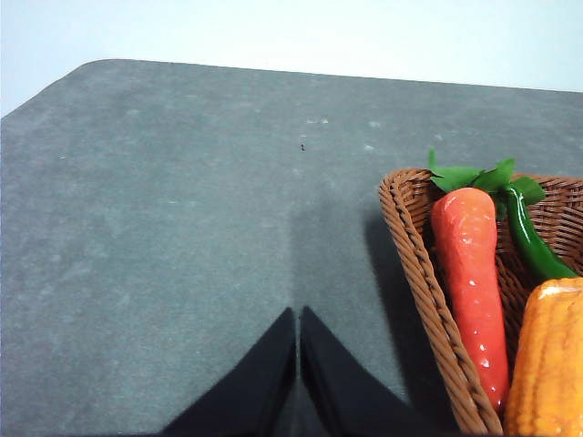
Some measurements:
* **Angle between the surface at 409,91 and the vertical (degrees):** 90°
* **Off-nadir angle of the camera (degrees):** 54°
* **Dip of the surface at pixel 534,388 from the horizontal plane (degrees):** 48°
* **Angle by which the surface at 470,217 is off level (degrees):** 27°
